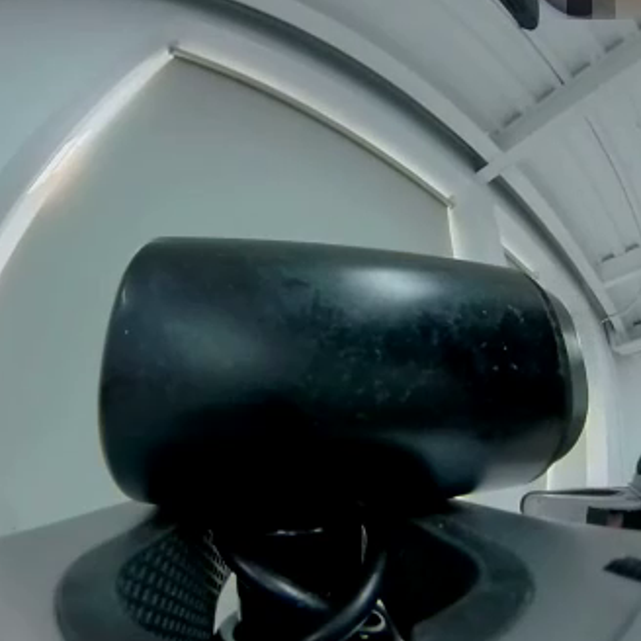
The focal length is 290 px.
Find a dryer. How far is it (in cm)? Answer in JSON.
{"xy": [337, 370], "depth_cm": 7.2}
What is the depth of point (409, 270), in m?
0.084
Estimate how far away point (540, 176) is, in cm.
146.7
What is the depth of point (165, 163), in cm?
78.2
